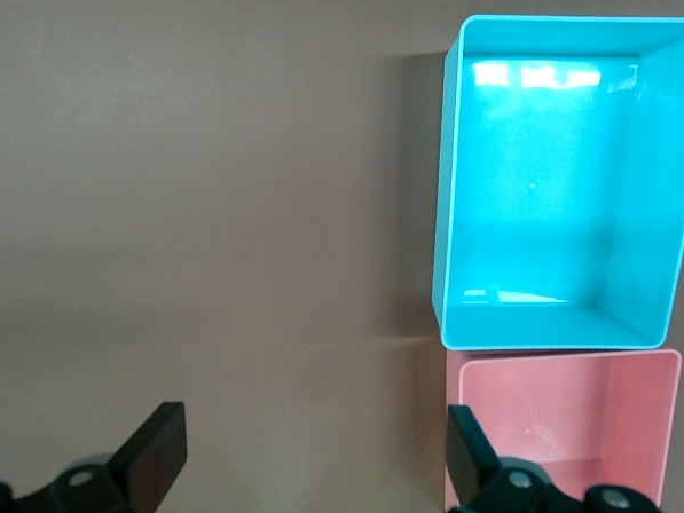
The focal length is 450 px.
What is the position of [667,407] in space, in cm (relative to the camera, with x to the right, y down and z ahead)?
(36.3, 16.8, 48.4)

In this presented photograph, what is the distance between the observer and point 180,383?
0.570 m

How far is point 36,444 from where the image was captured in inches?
23.22

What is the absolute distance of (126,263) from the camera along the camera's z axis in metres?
0.529

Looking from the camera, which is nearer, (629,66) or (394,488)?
(629,66)

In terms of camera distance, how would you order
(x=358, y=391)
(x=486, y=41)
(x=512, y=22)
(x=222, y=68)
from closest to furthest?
(x=512, y=22), (x=486, y=41), (x=222, y=68), (x=358, y=391)

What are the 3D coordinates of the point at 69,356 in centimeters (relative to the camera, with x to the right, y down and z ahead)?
(-34.2, 12.6, 55.9)

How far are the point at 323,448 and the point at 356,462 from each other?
0.166 ft

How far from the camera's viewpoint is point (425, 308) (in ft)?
1.803

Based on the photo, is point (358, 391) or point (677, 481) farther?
point (677, 481)

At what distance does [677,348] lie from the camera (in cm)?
56.5

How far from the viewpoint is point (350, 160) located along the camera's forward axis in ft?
1.647

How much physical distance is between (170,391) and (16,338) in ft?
0.645

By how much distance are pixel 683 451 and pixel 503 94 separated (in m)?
0.551

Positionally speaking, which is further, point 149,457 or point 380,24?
point 380,24

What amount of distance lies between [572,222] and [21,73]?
2.111 ft

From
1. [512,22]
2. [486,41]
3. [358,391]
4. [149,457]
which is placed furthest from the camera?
[358,391]

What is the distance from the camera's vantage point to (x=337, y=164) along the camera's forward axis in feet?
1.649

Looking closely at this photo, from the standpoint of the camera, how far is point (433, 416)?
0.587 m

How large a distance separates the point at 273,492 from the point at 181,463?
0.539 metres

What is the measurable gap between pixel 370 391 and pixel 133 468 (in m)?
0.486

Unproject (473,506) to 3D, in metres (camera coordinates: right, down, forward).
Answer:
(0.029, 0.054, 0.095)

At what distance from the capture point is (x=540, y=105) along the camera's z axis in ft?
1.626
